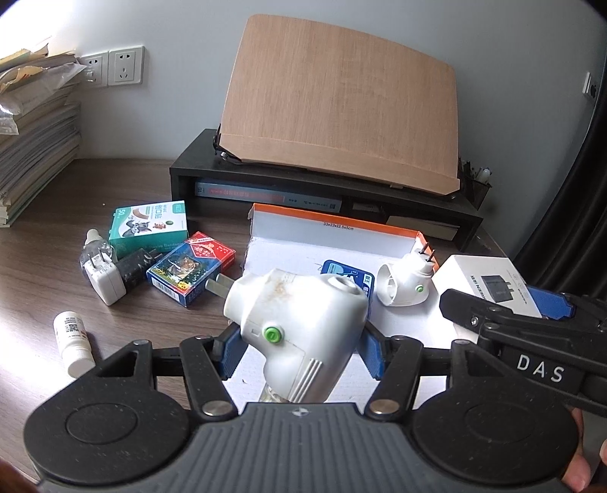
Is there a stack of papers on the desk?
Yes, there is a stack of papers on the left side of the desk.
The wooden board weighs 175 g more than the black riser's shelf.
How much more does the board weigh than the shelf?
The board weighs 175 g more than the shelf.
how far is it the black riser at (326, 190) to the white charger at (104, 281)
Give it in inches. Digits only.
11.3
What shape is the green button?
The green button is round.
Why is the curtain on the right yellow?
It's black, not yellow.
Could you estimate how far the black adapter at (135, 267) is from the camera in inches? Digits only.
10.4
